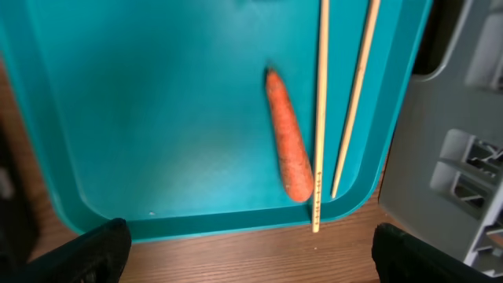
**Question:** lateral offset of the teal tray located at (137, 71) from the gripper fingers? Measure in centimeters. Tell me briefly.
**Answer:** 9 cm to the left, more or less.

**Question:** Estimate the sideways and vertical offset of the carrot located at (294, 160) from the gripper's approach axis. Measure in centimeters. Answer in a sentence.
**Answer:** Go 4 cm to the right and 4 cm down.

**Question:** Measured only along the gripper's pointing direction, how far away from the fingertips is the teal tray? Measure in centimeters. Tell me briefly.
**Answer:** Roughly 12 cm.

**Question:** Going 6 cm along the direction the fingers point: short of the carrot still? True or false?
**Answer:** True.

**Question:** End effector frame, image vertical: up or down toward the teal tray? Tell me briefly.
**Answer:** Up in the wrist-cam view.

